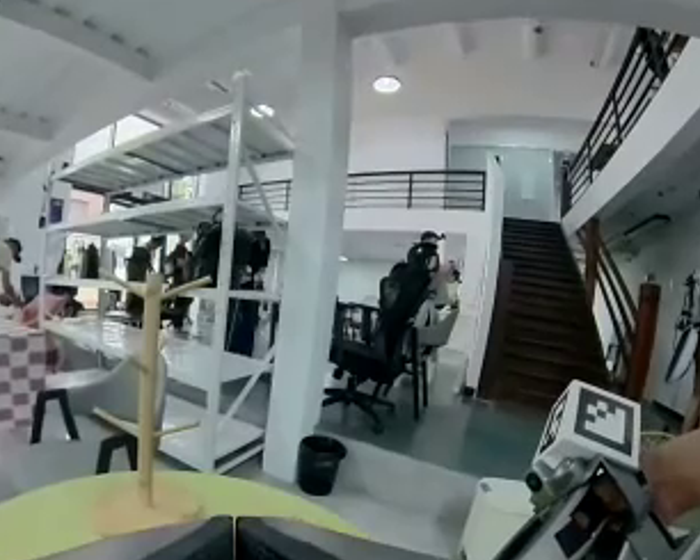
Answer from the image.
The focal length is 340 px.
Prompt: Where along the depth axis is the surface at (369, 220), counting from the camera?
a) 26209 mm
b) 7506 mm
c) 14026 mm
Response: b)

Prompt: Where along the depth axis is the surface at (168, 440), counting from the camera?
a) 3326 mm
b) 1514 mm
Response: b)

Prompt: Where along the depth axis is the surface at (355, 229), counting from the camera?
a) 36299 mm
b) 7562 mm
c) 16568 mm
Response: b)

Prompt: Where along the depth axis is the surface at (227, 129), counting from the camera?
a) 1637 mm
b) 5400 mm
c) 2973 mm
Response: a)

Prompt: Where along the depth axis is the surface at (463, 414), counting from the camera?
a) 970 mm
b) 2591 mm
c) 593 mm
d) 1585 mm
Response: b)

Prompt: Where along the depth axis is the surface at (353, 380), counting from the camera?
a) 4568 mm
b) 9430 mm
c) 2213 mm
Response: c)

